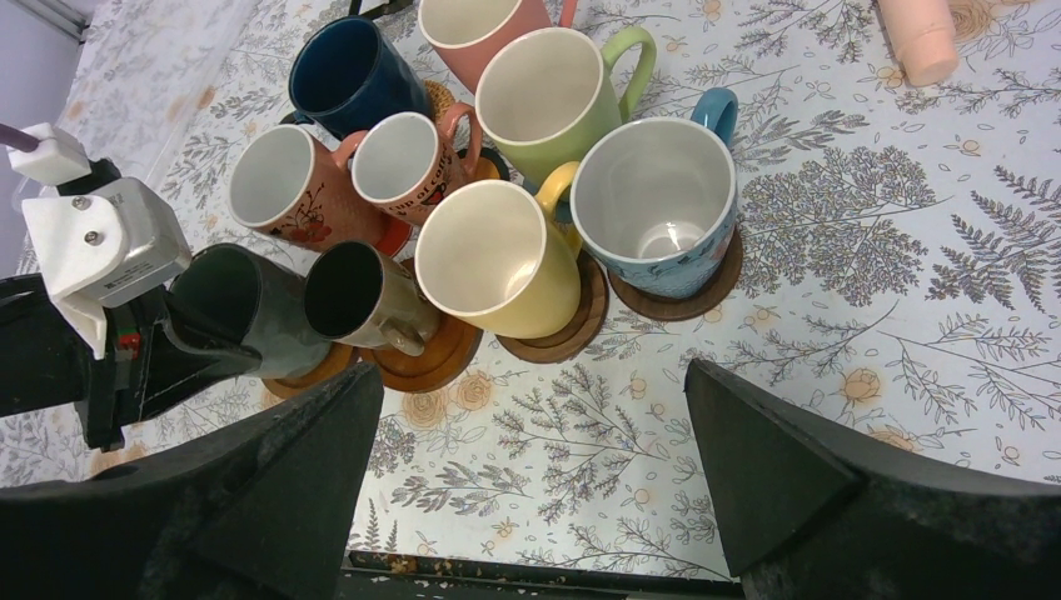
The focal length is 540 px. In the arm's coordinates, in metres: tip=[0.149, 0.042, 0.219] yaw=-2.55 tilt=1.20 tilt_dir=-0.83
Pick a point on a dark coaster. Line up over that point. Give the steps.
Dark coaster: pixel (414, 374)
Where the gripper would land: (661, 427)
Offset right in the image: about -0.178 m
Offset up in the image: about 0.043 m
Image right, in the arm's axes = (cos(yaw), sin(yaw)) = (cos(-2.55), sin(-2.55)) = (-0.830, -0.558)
Image up, in the arm's axes = (-sin(yaw), cos(yaw)) = (0.558, -0.830)
Move = offset right * image right + offset up * image up = -0.178 * (-0.830, -0.558) + 0.043 * (0.558, -0.830) = (0.172, 0.064) m
New position = tip + move = (0.149, 0.042) + (0.172, 0.064) = (0.321, 0.106) m
Length of the move = sqrt(0.172^2 + 0.064^2) = 0.184 m
Lined up before the move (within 0.02 m)? 0.184 >= 0.02, so no
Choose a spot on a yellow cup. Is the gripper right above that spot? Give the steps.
Yellow cup: pixel (496, 253)
Where the gripper would land: (661, 427)
Offset right in the image: about -0.094 m
Offset up in the image: about 0.113 m
Image right, in the arm's axes = (cos(yaw), sin(yaw)) = (cos(-2.55), sin(-2.55)) = (-0.830, -0.558)
Image up, in the arm's axes = (-sin(yaw), cos(yaw)) = (0.558, -0.830)
Move = offset right * image right + offset up * image up = -0.094 * (-0.830, -0.558) + 0.113 * (0.558, -0.830) = (0.141, -0.041) m
New position = tip + move = (0.149, 0.042) + (0.141, -0.041) = (0.290, 0.001) m
Length of the move = sqrt(0.141^2 + (-0.041)^2) = 0.147 m
Lined up (within 0.02 m)? 0.147 >= 0.02, so no
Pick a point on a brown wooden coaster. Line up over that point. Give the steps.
Brown wooden coaster: pixel (665, 309)
Where the gripper would land: (661, 427)
Offset right in the image: about 0.008 m
Offset up in the image: about 0.075 m
Image right, in the arm's axes = (cos(yaw), sin(yaw)) = (cos(-2.55), sin(-2.55)) = (-0.830, -0.558)
Image up, in the arm's axes = (-sin(yaw), cos(yaw)) = (0.558, -0.830)
Move = offset right * image right + offset up * image up = 0.008 * (-0.830, -0.558) + 0.075 * (0.558, -0.830) = (0.035, -0.067) m
New position = tip + move = (0.149, 0.042) + (0.035, -0.067) = (0.184, -0.025) m
Length of the move = sqrt(0.035^2 + (-0.067)^2) = 0.076 m
Lined up before the move (within 0.02 m)? 0.076 >= 0.02, so no
